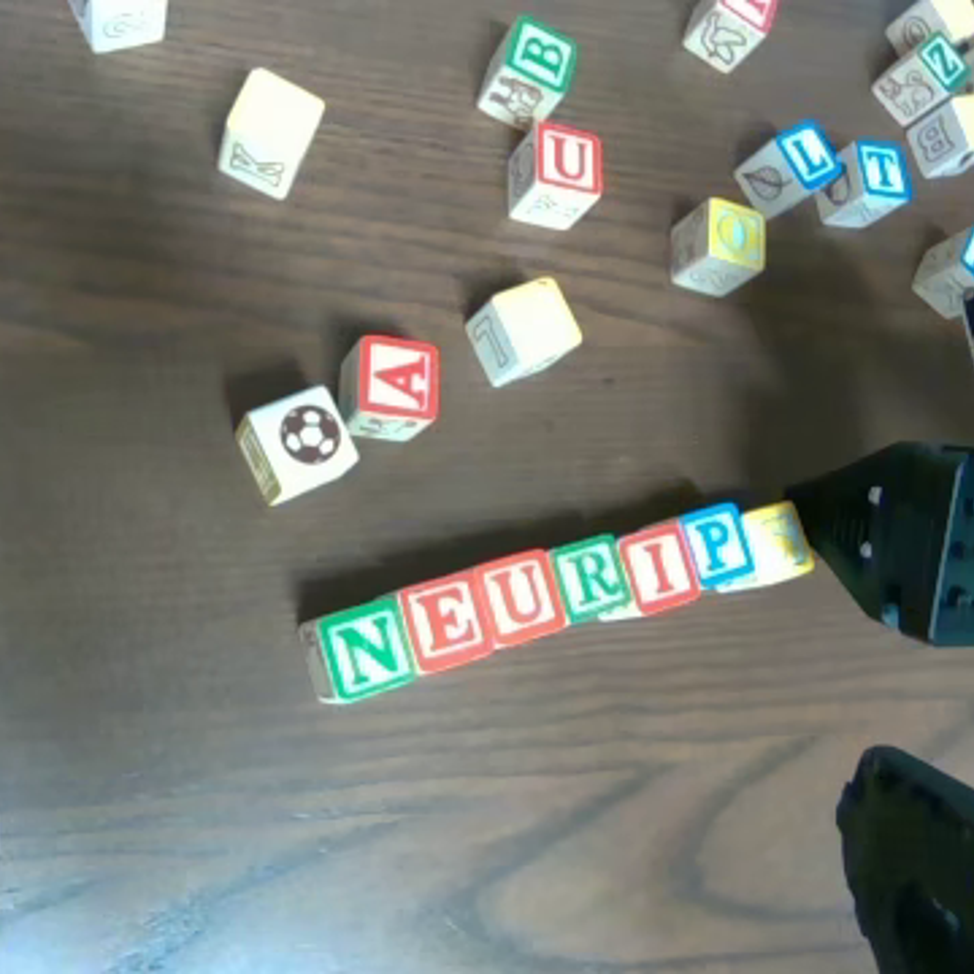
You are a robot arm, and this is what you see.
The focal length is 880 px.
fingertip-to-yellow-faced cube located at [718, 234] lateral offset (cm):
right by 13.5
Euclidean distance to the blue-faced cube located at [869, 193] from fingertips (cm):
43.5
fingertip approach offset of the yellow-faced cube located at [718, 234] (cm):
32.4
